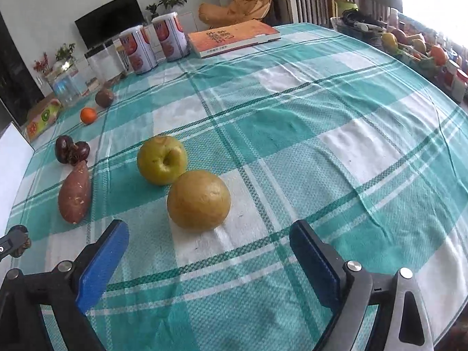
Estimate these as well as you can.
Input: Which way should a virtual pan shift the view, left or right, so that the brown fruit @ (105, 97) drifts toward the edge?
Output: right
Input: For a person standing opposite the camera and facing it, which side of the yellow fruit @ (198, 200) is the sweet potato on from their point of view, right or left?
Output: right
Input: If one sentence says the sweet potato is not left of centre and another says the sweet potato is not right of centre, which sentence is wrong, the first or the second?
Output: the first
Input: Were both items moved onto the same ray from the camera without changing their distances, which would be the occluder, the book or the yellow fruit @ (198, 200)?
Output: the yellow fruit
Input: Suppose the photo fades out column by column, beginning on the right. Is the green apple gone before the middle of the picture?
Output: no
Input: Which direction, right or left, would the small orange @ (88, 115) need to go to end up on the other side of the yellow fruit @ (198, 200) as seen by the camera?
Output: right
